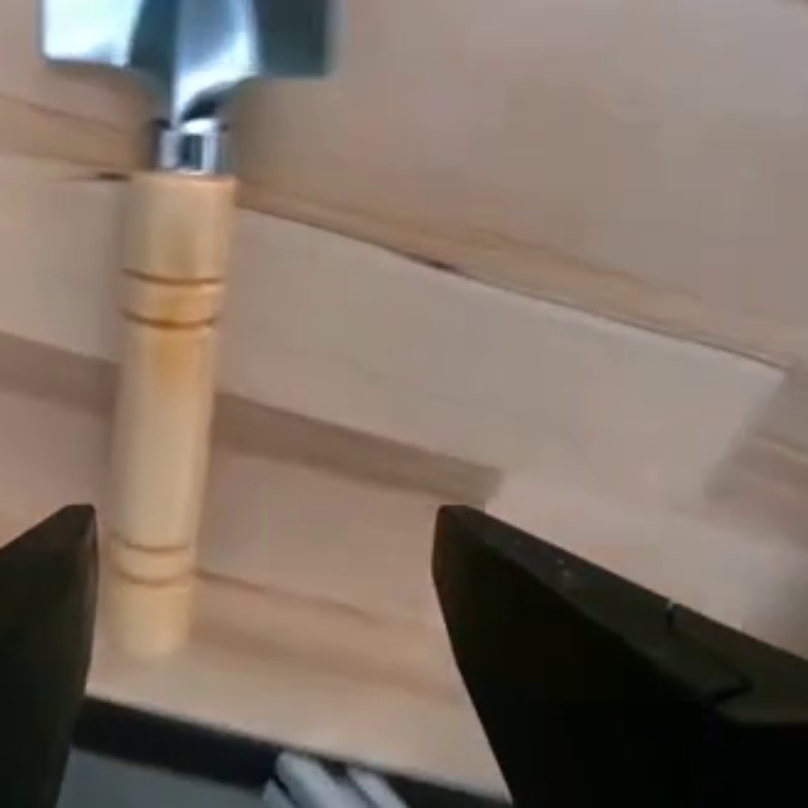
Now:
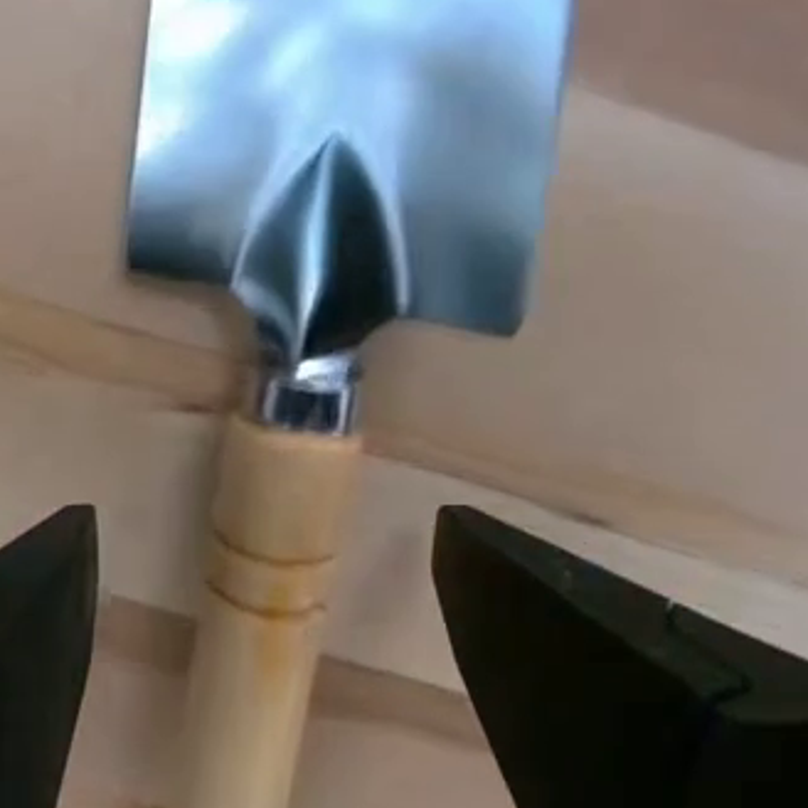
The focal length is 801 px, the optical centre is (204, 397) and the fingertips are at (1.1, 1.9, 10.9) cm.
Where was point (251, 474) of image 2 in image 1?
[149, 212]
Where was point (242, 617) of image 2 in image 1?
[144, 330]
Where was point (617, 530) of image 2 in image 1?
[462, 274]
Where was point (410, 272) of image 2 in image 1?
[255, 36]
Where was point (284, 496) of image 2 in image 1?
[176, 227]
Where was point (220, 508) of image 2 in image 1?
[129, 250]
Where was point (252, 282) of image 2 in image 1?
[140, 60]
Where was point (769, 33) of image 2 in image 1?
out of view
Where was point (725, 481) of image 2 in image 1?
[551, 223]
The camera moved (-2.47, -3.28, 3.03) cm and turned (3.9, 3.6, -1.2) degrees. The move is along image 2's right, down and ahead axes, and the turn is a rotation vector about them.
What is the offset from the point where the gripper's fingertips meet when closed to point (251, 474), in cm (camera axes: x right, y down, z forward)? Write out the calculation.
Match in image 1: (149, 212)
Lens distortion: small
Corrected for the turn = (149, 212) rotated by (-3.9, -3.6, 1.2) degrees = (103, 266)
Shift in y = 266 - 474 = -208 px
Pixels from centre = 266 - 397 = -131 px
Depth = (focal length * move down - pixels from centre * move ahead) / shift = (801 * (-3.28) - (-131) * 3.03) / (-208) = (-2627.28 - (-396.93)) / (-208) = -2230.35 / (-208) = 10.7 cm
Right of the camera = (x - centre x) * depth / focal length = (251 - 204) * 10.7 / 801 = 0.6 cm
Down from the camera = (y - centre y) * depth / focal length = (474 - 397) * 10.7 / 801 = 1.0 cm
From the fingertips = (right, down, depth) - fingertips = (0.6, 1.0, 10.7) - (1.1, 1.9, 10.9) = (-0.5, -0.9, -0.2) cm
Between the fingers? yes
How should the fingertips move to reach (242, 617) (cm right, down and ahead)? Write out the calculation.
Match in image 1: (144, 330)
Lens distortion: small
Corrected for the turn = (144, 330) rotated by (-3.9, -3.6, 1.2) degrees = (94, 383)
Shift in y = 383 - 617 = -234 px
Pixels from centre = 383 - 397 = -14 px
Depth = (focal length * move down - pixels from centre * move ahead) / shift = (801 * (-3.28) - (-14) * 3.03) / (-234) = (-2627.28 - (-42.42)) / (-234) = -2584.86 / (-234) = 11.0 cm
Right of the camera = (x - centre x) * depth / focal length = (242 - 204) * 11.0 / 801 = 0.5 cm
Down from the camera = (y - centre y) * depth / focal length = (617 - 397) * 11.0 / 801 = 3.0 cm
From the fingertips = (right, down, depth) - fingertips = (0.5, 3.0, 11.0) - (1.1, 1.9, 10.9) = (-0.6, 1.1, 0.1) cm
Between the fingers? maybe
